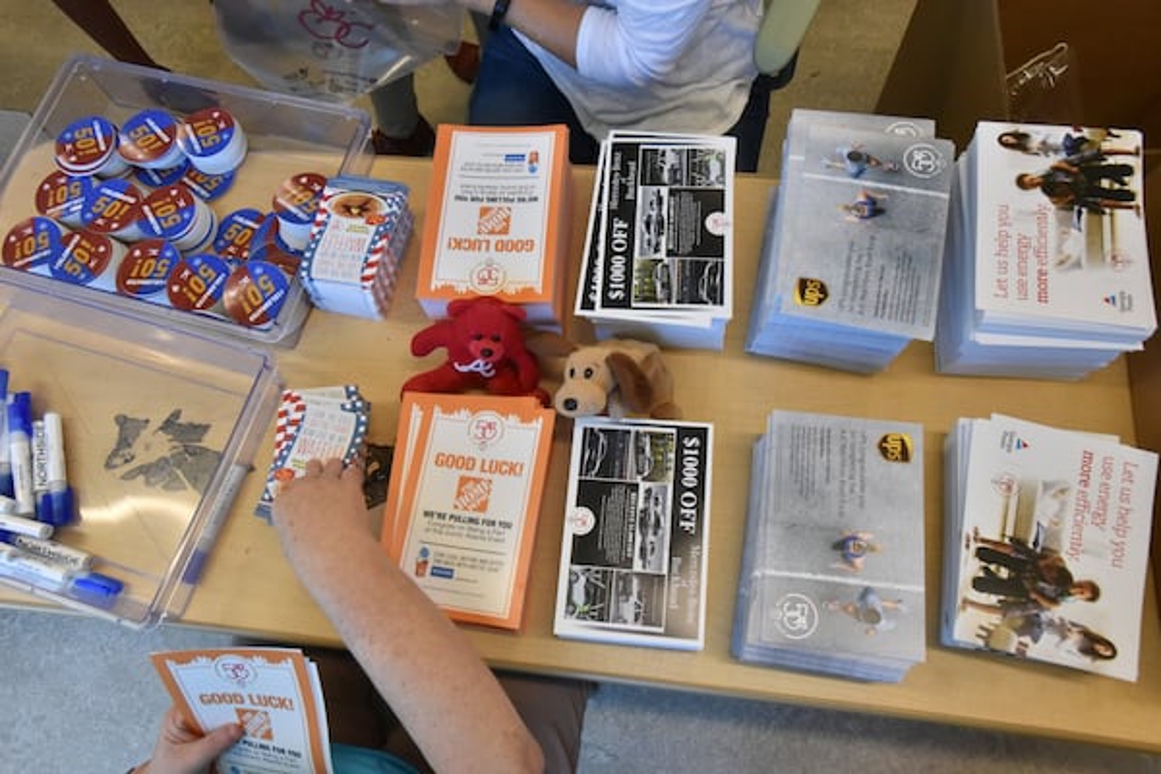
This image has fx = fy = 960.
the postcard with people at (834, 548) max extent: 0.21m
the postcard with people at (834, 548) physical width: 0.15m
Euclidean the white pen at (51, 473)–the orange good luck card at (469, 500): 0.40m
